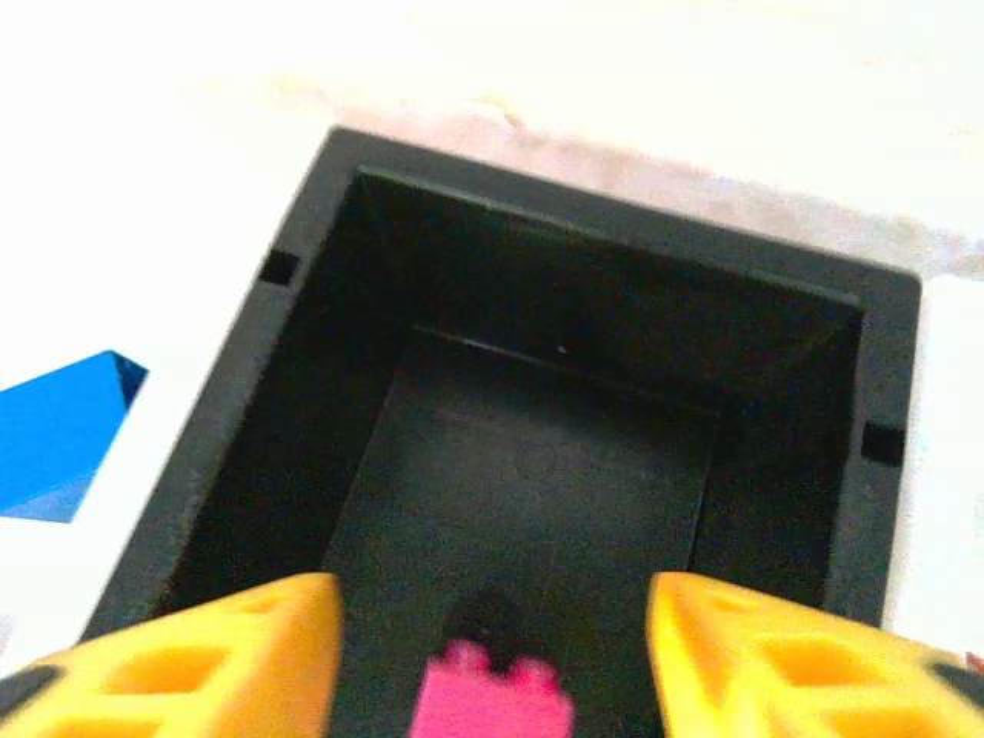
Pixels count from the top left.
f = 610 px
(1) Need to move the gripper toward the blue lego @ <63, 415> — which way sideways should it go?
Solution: left
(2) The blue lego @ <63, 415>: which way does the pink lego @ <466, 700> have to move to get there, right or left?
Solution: left
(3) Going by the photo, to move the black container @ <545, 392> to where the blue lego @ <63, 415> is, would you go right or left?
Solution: left
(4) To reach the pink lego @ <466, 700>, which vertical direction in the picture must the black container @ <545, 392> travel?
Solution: down
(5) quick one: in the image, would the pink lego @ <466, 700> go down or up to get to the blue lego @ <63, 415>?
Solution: up
